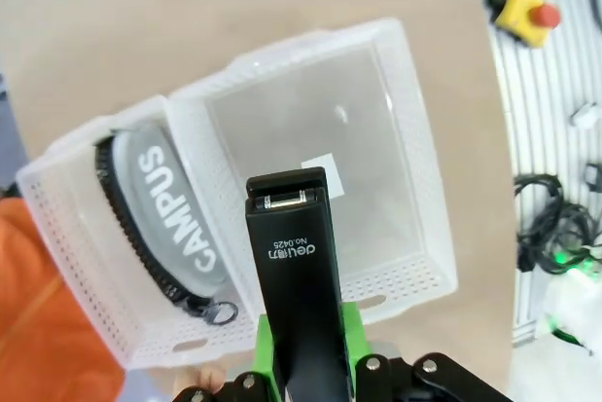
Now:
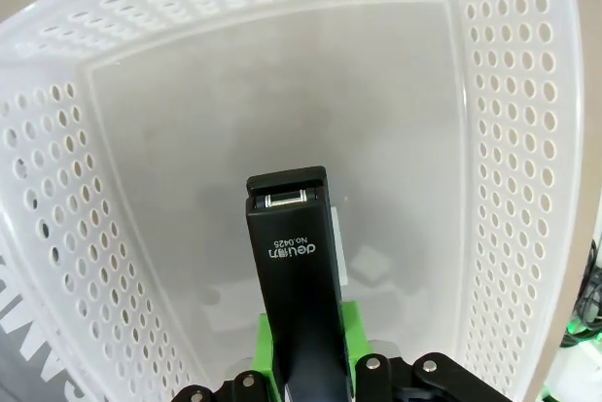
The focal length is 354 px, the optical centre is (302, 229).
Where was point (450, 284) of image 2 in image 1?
[404, 192]
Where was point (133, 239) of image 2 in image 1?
[236, 178]
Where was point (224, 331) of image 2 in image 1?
hidden
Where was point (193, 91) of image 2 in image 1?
[260, 107]
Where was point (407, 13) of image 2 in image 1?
[351, 57]
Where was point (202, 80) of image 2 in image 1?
[264, 101]
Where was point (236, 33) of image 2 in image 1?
[276, 79]
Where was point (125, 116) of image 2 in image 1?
[230, 119]
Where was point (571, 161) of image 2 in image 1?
[420, 110]
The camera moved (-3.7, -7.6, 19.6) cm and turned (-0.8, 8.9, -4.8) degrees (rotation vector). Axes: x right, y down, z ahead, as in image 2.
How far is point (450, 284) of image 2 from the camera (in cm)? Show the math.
Match in image 1: (404, 192)
Lens distortion: too large to triangulate
Estimated depth ≈ 21.4 cm
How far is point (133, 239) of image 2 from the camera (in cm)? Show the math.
Match in image 1: (236, 178)
Lens distortion: too large to triangulate
Estimated depth ≈ 17.4 cm
